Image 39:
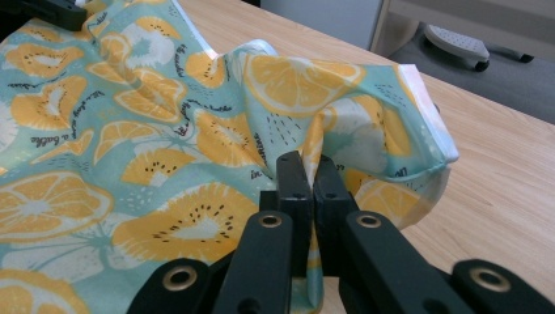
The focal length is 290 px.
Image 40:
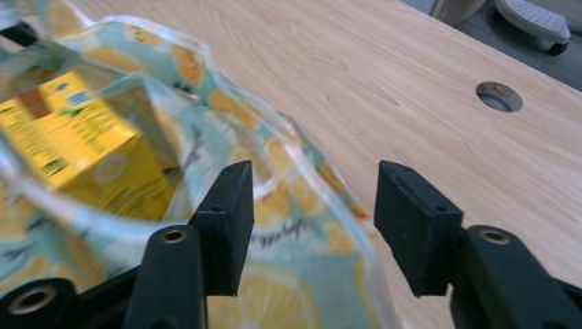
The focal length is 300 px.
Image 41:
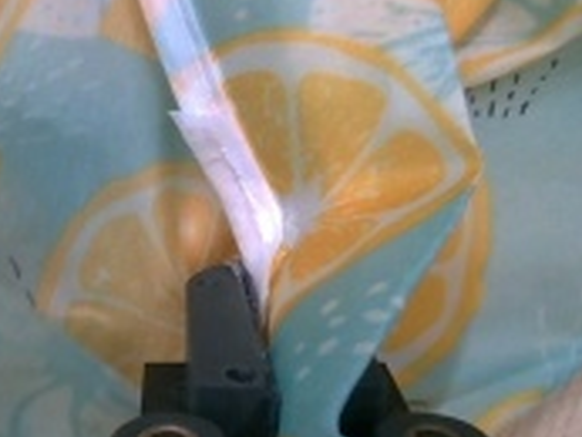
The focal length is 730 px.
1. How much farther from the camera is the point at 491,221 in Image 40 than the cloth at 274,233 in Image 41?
14 cm
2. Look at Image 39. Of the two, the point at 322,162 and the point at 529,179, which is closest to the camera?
the point at 322,162
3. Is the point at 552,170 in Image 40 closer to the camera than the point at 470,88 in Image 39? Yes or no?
yes
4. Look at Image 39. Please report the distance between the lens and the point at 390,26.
144 cm
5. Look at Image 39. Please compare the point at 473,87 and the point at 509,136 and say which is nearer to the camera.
the point at 509,136
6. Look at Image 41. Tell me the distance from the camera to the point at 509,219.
11 cm
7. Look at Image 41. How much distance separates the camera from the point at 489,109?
12 cm
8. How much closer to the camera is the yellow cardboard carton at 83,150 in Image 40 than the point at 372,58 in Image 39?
32 cm
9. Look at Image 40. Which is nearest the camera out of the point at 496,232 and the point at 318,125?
the point at 496,232
